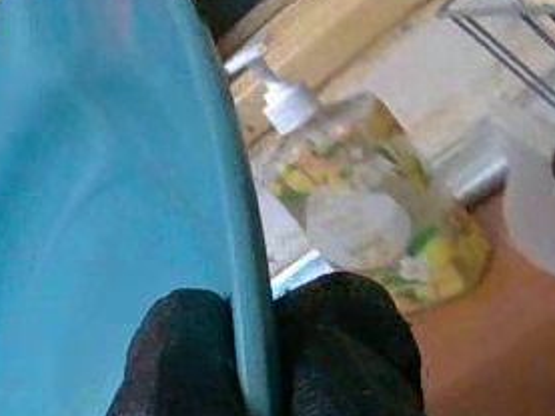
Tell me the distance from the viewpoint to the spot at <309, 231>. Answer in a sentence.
The z-distance from the camera to the spot at <309, 231> is 48.5 cm.

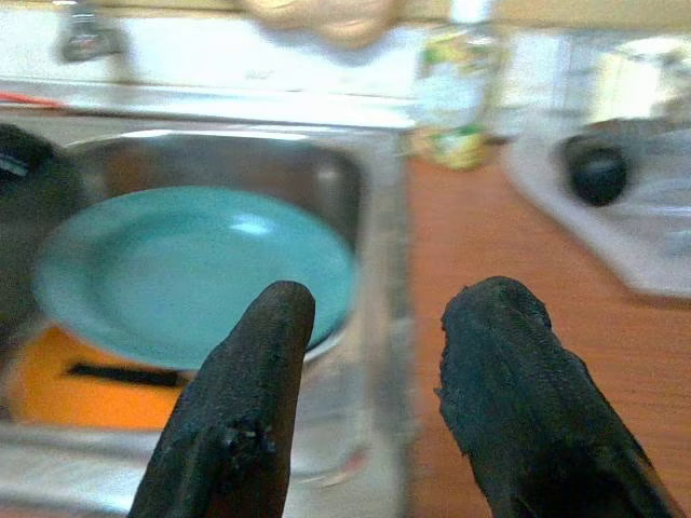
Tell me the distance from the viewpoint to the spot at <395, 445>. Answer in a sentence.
The z-distance from the camera to the spot at <395, 445> is 17.8 cm.

